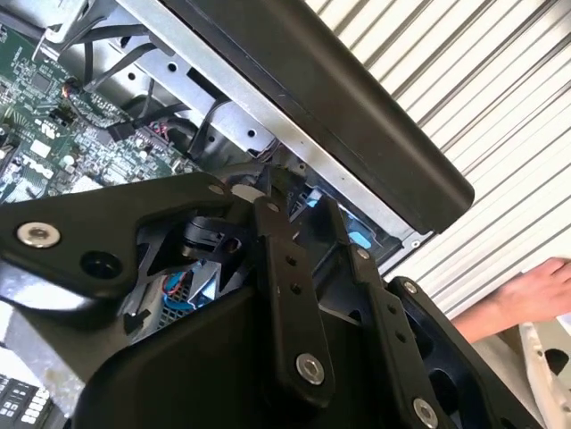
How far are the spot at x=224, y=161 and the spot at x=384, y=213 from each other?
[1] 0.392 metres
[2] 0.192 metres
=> 2
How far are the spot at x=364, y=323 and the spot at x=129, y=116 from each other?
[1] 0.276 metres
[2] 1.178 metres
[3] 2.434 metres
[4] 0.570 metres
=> 1
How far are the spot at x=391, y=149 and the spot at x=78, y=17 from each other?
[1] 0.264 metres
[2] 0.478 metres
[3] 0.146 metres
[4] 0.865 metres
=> 3
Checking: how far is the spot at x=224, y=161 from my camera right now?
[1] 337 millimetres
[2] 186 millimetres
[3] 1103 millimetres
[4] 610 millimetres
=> 1
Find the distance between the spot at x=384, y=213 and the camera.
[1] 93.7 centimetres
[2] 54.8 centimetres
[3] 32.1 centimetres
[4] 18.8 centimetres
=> 4
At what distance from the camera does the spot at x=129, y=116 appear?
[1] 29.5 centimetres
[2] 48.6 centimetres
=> 1
